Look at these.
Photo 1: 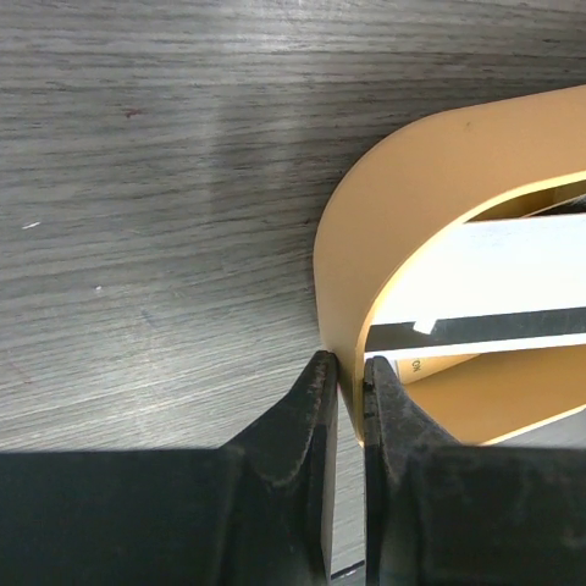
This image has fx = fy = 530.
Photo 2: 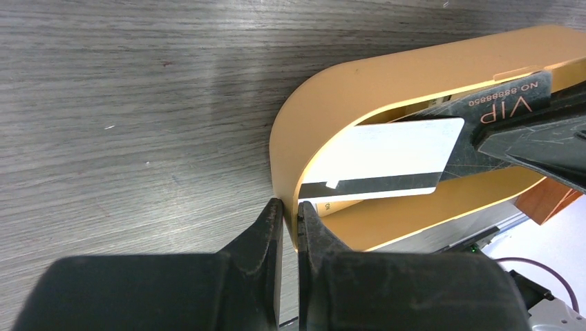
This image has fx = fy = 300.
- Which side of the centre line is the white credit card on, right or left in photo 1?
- right
